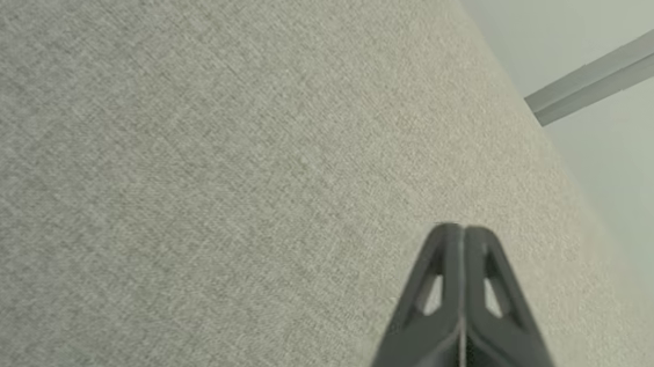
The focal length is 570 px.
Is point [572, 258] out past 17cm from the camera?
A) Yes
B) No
A) Yes
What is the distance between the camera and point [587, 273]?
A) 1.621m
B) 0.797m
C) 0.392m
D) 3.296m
C) 0.392m
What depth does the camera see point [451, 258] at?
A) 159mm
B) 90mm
B) 90mm
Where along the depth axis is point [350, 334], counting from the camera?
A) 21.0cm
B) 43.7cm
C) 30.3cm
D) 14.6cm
A) 21.0cm
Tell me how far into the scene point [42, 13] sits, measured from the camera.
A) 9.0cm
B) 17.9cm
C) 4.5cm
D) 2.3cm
B) 17.9cm
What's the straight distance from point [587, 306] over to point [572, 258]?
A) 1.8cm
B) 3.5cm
B) 3.5cm
